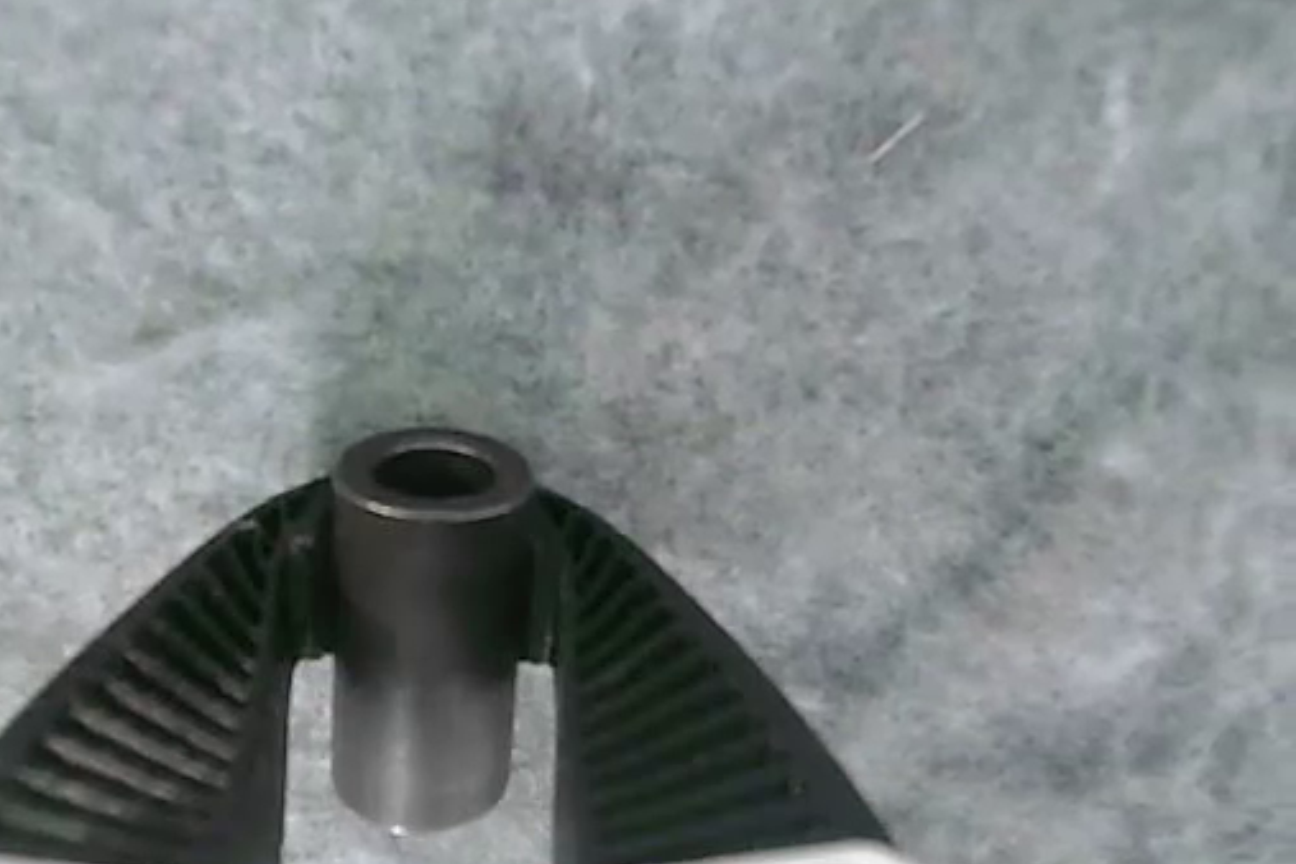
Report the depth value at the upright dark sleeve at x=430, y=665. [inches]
About 4.2 inches.
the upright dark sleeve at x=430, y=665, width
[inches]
About 0.7 inches.
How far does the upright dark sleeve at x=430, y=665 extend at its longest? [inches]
About 1.6 inches, I think.
